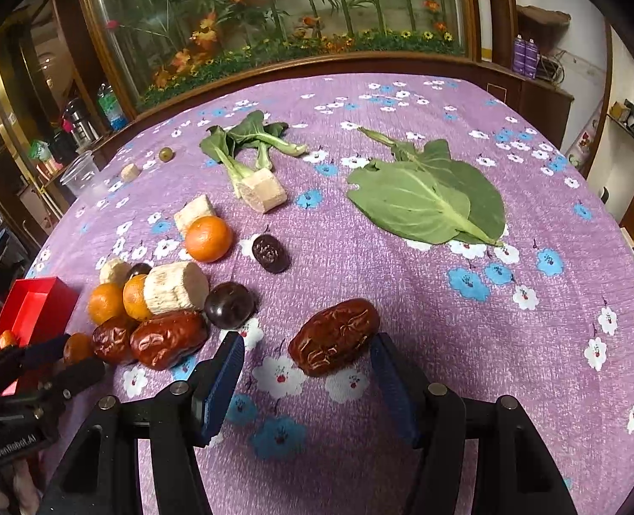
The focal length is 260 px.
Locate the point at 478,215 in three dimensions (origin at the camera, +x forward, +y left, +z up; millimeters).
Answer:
(164, -119, 32)

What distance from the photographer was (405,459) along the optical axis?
84 millimetres

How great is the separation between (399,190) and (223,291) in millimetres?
134

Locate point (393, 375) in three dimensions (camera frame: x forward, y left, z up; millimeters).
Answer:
(81, -27, -40)

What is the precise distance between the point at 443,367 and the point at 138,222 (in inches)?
12.02

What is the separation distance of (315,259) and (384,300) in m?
0.052

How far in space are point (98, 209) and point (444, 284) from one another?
46.0 centimetres

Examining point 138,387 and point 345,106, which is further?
point 345,106

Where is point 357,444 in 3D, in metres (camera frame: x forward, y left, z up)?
(0.093, -0.019, -0.083)

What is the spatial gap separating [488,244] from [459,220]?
27 millimetres

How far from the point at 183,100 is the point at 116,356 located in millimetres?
1331

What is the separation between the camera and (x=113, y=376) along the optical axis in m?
0.127

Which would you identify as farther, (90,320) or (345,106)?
(345,106)

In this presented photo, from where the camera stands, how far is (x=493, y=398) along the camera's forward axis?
0.092 meters

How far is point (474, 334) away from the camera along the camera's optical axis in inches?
4.52

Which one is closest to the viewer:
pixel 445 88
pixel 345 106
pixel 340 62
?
pixel 345 106

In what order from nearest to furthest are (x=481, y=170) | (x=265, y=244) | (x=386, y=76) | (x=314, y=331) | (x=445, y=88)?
(x=314, y=331), (x=265, y=244), (x=481, y=170), (x=445, y=88), (x=386, y=76)

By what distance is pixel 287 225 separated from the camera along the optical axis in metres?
0.189

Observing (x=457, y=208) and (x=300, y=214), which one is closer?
(x=457, y=208)

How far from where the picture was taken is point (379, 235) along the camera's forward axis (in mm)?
158

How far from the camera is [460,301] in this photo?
128 mm

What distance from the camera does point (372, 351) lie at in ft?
0.355

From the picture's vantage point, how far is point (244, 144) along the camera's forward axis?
291mm
